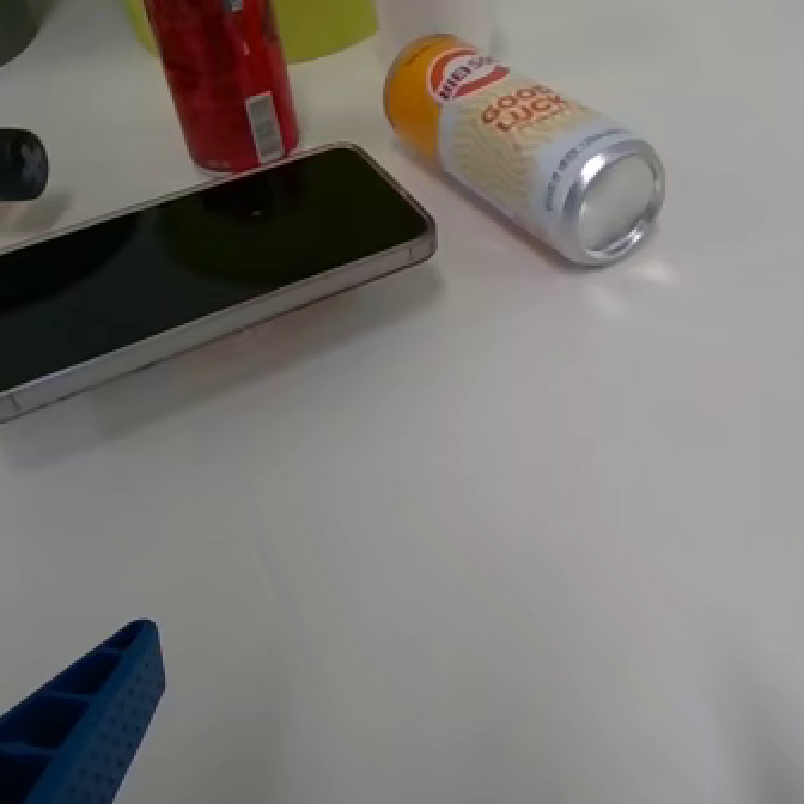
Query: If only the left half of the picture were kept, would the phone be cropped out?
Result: No.
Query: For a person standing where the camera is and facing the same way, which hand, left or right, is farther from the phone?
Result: Right.
